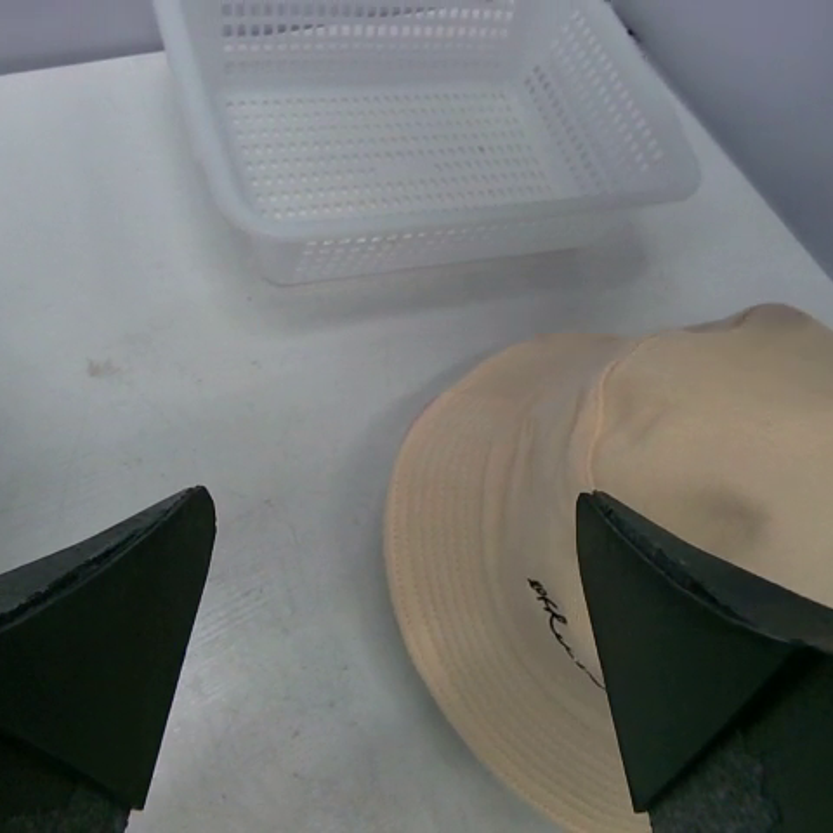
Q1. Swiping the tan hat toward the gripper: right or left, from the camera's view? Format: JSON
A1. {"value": "left"}

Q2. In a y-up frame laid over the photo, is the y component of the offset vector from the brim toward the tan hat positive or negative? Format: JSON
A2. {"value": "positive"}

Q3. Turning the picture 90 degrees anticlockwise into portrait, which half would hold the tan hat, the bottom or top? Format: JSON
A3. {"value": "top"}

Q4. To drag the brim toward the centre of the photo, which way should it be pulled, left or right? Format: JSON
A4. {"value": "left"}

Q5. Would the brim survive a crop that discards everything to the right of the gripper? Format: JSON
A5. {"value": "no"}

